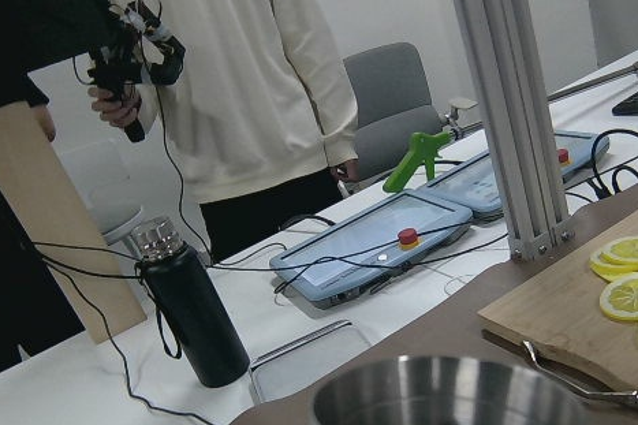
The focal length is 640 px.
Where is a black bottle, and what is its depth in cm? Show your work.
Location: (172, 272)
Edge pixels: (145, 221), (232, 381)
Size in the image = sqrt((232 - 145)^2 + (381 - 221)^2) = 182 px
Actual size ≈ 23.0 cm
Depth = focal length * actual size / size in the image = 640 * 23.0 / 182 = 80.9 cm
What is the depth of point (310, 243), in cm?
109.2
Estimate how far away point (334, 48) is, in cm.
150.4
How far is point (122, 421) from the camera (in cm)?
82.4
